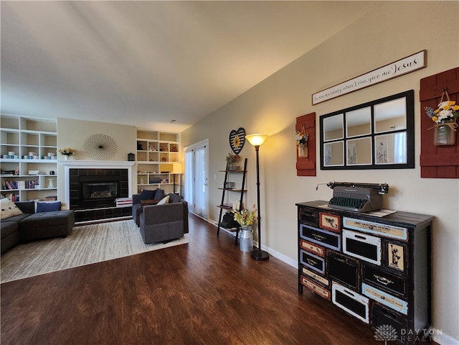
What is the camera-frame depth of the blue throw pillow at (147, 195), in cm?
519.9
